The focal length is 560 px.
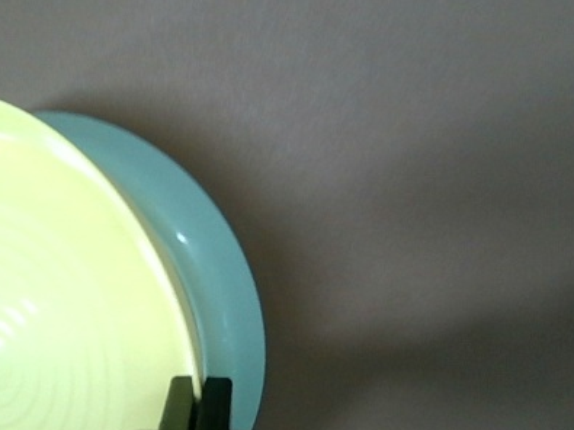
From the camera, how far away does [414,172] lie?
193 millimetres

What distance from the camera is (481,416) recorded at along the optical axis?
19.8 centimetres

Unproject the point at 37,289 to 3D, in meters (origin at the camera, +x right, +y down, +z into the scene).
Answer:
(-0.087, 0.026, 0.189)

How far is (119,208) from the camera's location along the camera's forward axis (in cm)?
15.7

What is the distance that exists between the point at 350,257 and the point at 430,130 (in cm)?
5.1

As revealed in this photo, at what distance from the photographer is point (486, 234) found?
191 mm

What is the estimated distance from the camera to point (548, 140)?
7.25 inches

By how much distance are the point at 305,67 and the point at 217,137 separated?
0.040 metres

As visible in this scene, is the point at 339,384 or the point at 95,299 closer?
the point at 95,299

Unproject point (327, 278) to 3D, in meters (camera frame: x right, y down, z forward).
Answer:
(0.014, 0.022, 0.203)

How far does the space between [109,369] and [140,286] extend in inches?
1.27

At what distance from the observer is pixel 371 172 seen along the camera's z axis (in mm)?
196

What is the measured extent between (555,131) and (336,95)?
7.0cm

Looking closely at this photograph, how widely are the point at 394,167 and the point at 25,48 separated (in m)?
0.152

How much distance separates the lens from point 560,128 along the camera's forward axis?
0.183m

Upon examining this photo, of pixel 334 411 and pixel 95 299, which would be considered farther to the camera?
pixel 334 411

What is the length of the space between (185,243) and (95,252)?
0.031 m

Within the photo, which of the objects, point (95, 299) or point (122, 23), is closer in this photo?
point (95, 299)

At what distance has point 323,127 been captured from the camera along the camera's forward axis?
19.7 centimetres

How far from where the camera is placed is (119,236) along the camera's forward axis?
0.178 metres

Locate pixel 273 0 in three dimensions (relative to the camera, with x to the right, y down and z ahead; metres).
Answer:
(-0.005, -0.075, 0.196)
